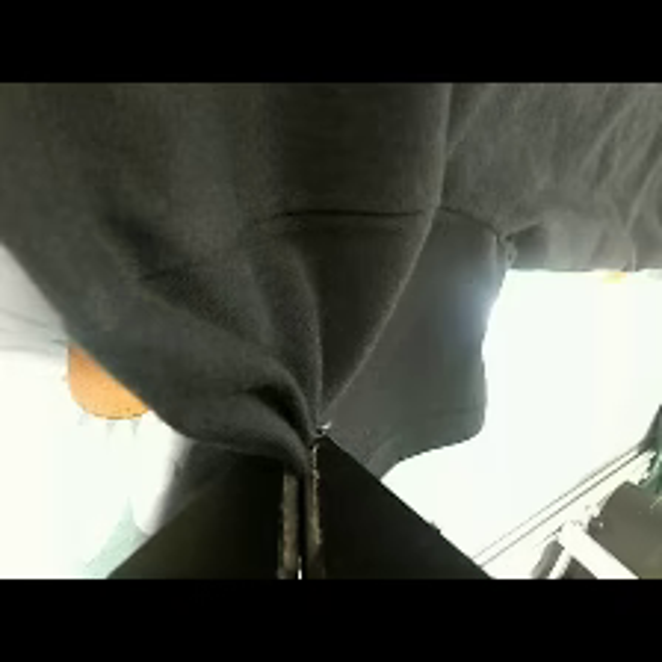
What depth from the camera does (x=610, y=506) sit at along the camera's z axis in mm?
645

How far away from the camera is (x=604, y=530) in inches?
25.28

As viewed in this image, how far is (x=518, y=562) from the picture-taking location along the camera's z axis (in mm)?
524

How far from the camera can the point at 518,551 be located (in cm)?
50.8

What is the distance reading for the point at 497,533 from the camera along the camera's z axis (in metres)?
0.45
